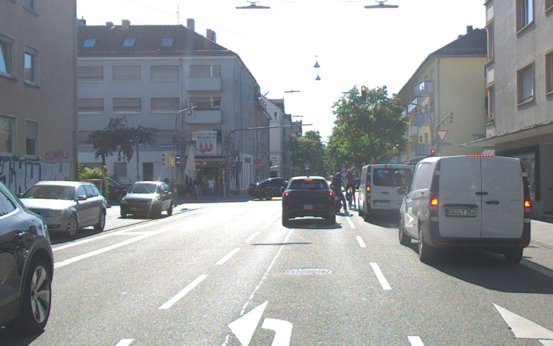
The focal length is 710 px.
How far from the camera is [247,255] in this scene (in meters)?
14.2

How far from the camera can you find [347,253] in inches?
559

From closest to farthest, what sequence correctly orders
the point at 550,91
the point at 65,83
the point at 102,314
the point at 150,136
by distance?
the point at 102,314 → the point at 550,91 → the point at 65,83 → the point at 150,136

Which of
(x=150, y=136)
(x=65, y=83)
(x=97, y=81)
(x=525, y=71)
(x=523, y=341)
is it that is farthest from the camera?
(x=97, y=81)

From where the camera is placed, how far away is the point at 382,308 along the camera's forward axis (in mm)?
8103

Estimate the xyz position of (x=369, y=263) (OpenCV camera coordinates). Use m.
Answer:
(1.62, 1.52, 12.35)

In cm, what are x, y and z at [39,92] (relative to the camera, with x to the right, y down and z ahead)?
(-942, -306, 2924)

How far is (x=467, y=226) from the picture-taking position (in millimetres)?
11958

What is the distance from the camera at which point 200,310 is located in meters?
8.25

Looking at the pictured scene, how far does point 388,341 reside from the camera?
6.51 m

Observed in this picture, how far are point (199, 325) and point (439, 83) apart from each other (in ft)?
197

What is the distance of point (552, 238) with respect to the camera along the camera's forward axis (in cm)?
1706

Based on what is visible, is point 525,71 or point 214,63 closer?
point 525,71

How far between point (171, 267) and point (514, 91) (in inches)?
794

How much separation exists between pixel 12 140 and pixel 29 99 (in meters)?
1.95

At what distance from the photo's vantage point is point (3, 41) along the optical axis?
26.4m

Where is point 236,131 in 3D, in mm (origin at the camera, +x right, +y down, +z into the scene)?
(-3693, -3658, 66754)

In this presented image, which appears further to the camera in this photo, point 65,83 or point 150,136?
point 150,136

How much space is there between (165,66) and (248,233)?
4909 cm

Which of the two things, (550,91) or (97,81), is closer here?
(550,91)

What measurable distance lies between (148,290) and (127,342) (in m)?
3.11

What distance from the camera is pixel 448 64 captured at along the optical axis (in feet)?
212

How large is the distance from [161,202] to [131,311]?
2229cm
